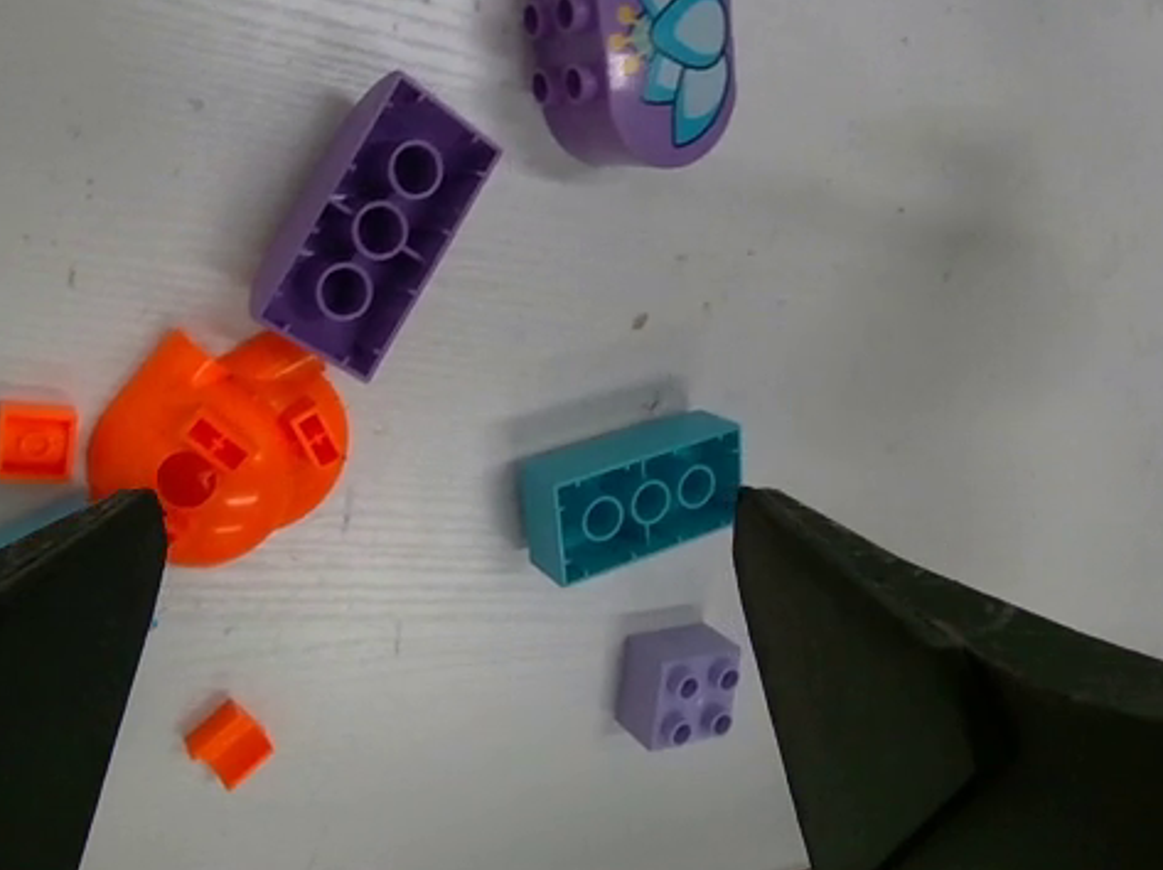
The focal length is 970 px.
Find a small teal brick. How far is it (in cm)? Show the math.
Location: (611, 500)
Opposite edges: (527, 528), (738, 464)
Apparent size = √((738 − 527)² + (528 − 464)²) = 220 px
Physical size ≈ 6.6 cm
Distance = focal length × physical size ÷ apparent size = 970 × 6.6 ÷ 220 = 29.1 cm
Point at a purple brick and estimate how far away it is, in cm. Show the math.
Location: (360, 244)
Opposite edges: (303, 343), (441, 105)
Apparent size = √((441 − 303)² + (343 − 105)²) = 275 px
Physical size ≈ 6.2 cm
Distance = focal length × physical size ÷ apparent size = 970 × 6.2 ÷ 275 = 21.9 cm
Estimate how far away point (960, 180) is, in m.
0.325
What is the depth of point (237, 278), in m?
0.227
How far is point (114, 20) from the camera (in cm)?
20.2
